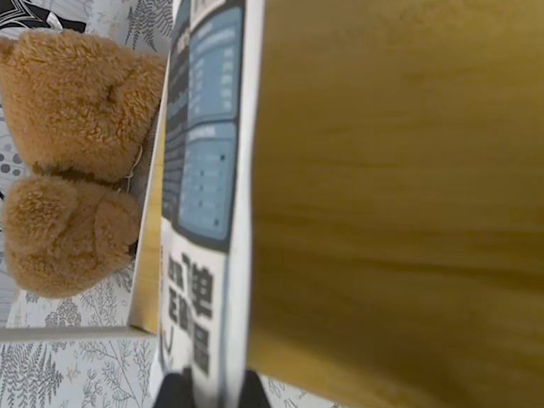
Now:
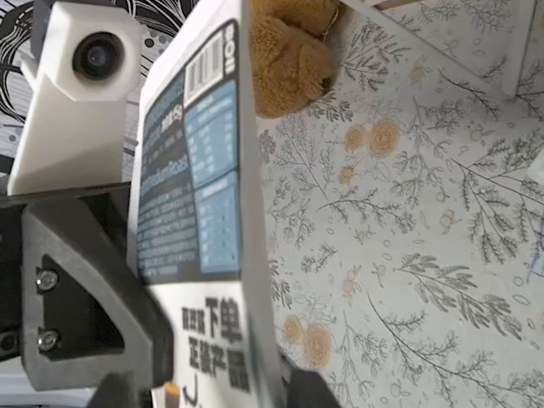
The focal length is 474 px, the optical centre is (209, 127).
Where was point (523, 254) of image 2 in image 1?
out of view
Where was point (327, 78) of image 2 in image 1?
[133, 244]
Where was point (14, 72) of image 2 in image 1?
out of view
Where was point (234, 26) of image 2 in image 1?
moved
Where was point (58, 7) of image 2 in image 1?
moved
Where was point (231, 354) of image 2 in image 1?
moved
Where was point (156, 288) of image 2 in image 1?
moved
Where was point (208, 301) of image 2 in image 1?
moved
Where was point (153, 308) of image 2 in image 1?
moved
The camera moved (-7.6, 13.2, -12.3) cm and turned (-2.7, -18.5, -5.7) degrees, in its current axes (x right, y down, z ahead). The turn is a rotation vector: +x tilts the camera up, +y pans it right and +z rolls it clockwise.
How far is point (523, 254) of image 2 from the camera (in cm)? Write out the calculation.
Match in image 1: out of view, so can't triangulate
Depth: about 32.8 cm
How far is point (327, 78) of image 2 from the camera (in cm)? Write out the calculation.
Match in image 1: (133, 244)
Lens distortion: small, but non-square pixels can throw off triangulation
Depth: about 58.5 cm
